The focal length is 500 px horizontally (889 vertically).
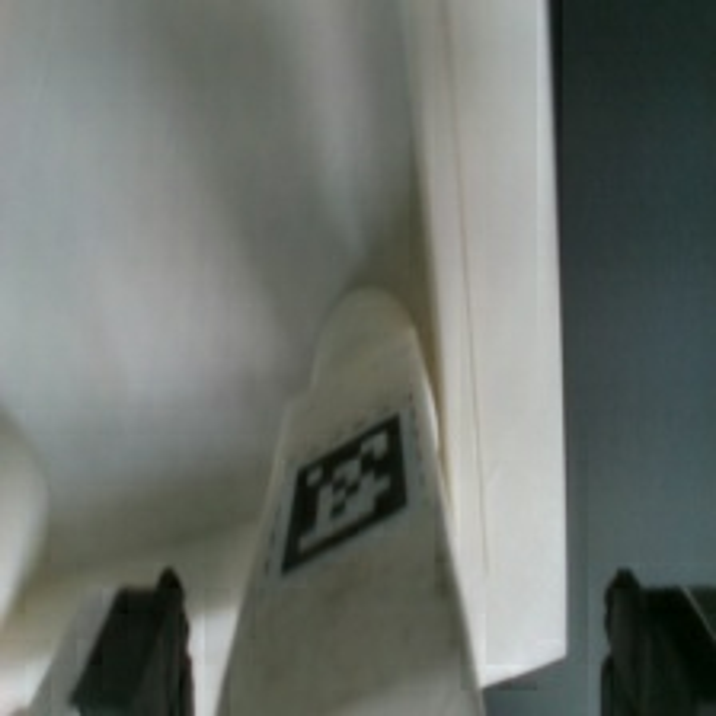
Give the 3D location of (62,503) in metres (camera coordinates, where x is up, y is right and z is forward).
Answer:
(-0.026, -0.091, 0.154)

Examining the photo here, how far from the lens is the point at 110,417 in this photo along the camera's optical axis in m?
0.149

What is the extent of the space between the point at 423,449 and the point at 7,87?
0.122 meters

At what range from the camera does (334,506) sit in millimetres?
86

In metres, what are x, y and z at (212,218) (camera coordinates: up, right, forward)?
(0.021, -0.041, 0.139)

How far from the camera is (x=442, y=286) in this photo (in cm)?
11.6

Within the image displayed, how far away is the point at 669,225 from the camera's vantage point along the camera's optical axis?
146 mm

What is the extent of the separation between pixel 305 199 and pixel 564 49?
73 millimetres

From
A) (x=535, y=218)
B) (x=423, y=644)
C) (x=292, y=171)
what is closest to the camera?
(x=423, y=644)

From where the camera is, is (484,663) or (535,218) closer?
(535,218)

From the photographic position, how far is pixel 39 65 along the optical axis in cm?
13.0

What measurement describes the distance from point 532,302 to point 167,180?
0.315 ft

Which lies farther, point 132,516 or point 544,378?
point 132,516

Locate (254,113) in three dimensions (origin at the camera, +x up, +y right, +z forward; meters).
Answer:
(0.036, -0.029, 0.134)

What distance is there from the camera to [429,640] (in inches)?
2.47

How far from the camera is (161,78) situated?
0.132m

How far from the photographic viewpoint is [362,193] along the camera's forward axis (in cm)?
13.9

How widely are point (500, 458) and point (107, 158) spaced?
112 mm

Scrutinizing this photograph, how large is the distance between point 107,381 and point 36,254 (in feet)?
0.087

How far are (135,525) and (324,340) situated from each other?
0.068 metres

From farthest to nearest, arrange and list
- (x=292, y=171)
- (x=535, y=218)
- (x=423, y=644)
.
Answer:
(x=292, y=171) > (x=535, y=218) > (x=423, y=644)

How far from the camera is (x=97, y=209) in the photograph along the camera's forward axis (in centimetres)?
13.8
